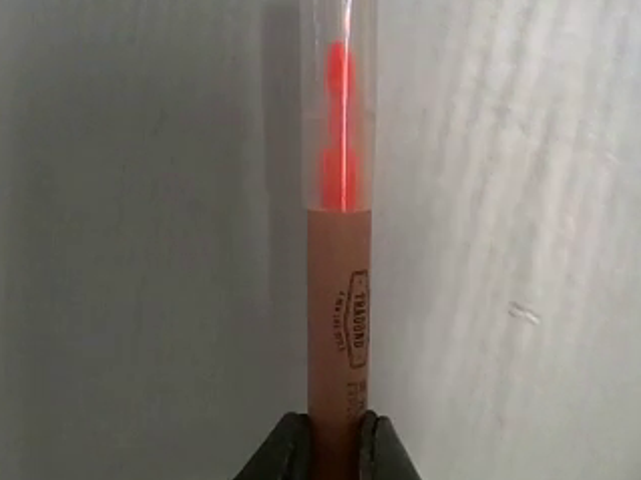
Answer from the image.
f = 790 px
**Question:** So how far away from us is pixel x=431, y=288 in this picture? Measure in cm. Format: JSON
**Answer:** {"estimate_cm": 16.9}

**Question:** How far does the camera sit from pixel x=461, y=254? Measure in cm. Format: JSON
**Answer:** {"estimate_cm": 16.8}

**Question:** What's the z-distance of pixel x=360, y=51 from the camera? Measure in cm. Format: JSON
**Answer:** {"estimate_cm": 14.8}

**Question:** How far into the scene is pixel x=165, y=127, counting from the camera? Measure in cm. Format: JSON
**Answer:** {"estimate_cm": 16.5}

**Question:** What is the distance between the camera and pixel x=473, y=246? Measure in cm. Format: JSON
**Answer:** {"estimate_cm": 16.8}

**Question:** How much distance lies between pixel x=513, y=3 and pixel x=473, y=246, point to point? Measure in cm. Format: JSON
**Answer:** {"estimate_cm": 4.9}

